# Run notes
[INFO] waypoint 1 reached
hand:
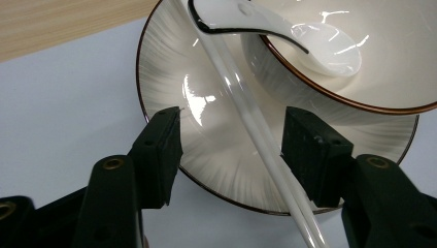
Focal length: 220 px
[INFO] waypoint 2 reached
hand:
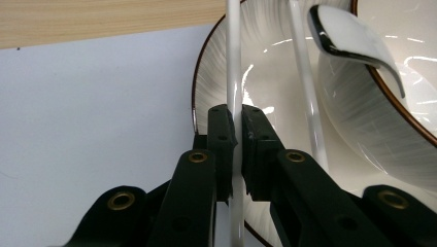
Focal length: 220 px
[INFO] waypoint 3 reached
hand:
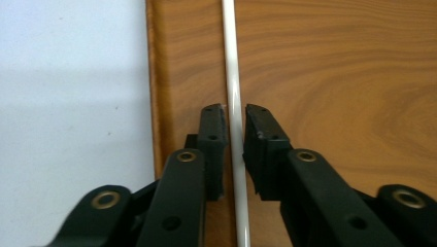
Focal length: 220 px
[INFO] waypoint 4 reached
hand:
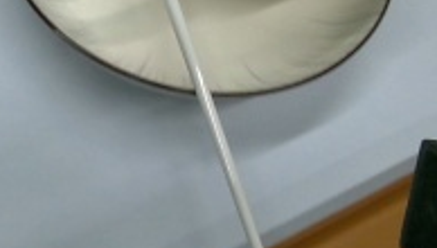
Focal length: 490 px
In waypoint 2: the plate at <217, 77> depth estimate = 13.2cm
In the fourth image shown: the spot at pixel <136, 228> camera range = 19.1cm
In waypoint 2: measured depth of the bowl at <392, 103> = 7.4cm
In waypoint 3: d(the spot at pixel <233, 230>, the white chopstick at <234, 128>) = 4.7cm
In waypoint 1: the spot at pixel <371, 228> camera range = 5.6cm
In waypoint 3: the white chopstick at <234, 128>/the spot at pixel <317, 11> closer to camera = the white chopstick at <234, 128>
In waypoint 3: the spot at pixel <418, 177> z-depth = 12.9cm
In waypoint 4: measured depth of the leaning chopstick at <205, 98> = 18.8cm
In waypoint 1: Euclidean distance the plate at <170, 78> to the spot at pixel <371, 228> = 13.1cm
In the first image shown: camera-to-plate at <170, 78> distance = 15.0cm
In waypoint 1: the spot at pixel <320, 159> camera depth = 7.4cm
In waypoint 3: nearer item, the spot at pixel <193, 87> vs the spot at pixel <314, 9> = the spot at pixel <193, 87>
